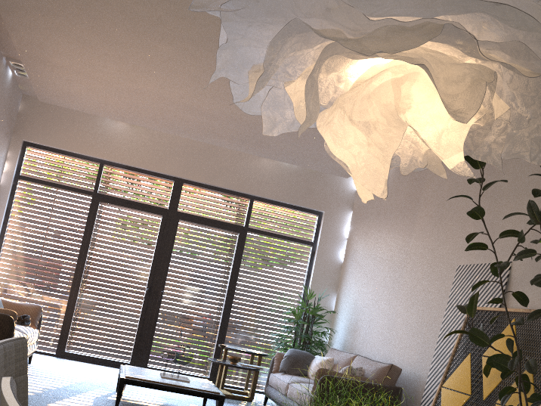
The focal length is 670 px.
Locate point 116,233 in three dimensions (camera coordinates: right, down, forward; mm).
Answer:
(-2262, 447, 9827)

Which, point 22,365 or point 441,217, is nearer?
point 22,365

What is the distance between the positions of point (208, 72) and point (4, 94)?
10.7 feet

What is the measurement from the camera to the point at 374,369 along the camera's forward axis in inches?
278

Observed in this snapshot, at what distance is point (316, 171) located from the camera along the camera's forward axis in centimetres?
1043

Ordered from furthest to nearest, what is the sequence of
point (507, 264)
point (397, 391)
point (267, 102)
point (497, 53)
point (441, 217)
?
point (441, 217) → point (397, 391) → point (507, 264) → point (267, 102) → point (497, 53)

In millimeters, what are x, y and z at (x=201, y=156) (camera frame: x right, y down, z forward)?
(-1034, -696, 10064)

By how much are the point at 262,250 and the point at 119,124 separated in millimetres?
2831

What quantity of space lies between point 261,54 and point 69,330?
27.6ft

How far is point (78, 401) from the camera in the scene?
6232 mm

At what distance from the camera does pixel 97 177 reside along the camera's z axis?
32.1 ft

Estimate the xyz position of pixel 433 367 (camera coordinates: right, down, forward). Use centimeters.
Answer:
(159, 160, 644)

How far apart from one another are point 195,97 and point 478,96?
652 centimetres

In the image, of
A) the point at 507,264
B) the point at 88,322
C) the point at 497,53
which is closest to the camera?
the point at 497,53

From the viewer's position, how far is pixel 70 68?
7.61 m

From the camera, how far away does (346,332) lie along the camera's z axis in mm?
9418

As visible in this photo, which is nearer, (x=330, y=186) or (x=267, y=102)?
(x=267, y=102)

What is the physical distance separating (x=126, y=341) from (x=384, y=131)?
8.73 metres

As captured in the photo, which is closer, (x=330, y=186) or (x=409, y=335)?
(x=409, y=335)

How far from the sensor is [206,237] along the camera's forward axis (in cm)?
1010

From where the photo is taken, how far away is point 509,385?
535 cm

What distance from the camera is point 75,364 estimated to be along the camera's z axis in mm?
8944

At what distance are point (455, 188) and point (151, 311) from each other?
4.83 m
